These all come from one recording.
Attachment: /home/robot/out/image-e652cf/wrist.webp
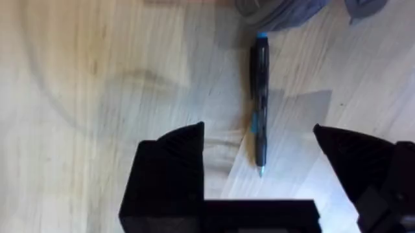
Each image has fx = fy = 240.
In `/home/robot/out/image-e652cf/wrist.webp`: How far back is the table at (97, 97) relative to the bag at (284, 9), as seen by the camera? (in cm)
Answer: 7.4
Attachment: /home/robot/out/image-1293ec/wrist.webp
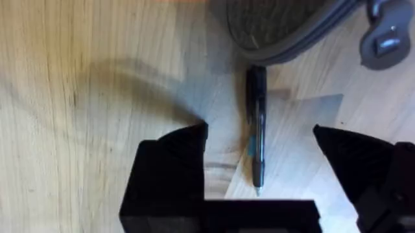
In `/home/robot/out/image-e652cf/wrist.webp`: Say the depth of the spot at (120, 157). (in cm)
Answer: 23.6
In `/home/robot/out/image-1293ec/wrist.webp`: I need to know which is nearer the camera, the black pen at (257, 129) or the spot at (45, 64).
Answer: spot at (45, 64)
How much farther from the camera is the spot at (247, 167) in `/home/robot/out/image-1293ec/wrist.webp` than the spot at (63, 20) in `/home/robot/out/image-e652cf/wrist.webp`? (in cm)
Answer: 5.4
